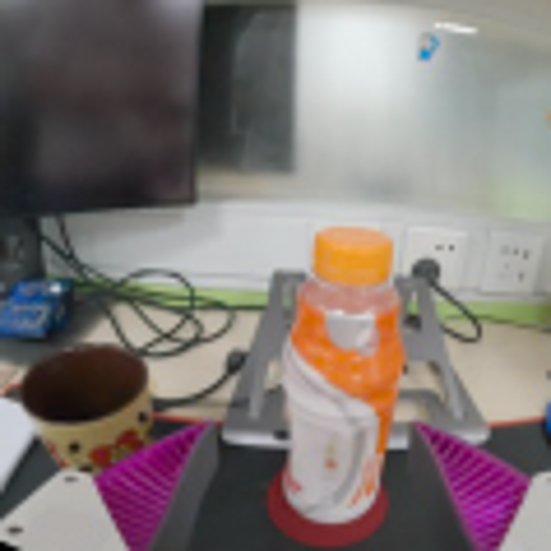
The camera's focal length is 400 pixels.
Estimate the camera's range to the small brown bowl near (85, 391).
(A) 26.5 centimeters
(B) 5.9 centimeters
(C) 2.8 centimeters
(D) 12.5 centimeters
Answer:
A
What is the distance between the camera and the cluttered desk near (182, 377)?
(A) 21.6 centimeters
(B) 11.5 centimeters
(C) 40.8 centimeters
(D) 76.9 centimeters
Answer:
C
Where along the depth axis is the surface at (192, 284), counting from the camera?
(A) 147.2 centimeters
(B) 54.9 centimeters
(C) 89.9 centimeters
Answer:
B
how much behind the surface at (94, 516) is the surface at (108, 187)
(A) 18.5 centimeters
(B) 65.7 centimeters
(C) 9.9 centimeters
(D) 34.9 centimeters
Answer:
D
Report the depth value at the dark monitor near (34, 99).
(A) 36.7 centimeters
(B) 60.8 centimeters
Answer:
A
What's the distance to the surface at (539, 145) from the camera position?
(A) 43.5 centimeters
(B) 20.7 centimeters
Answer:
A
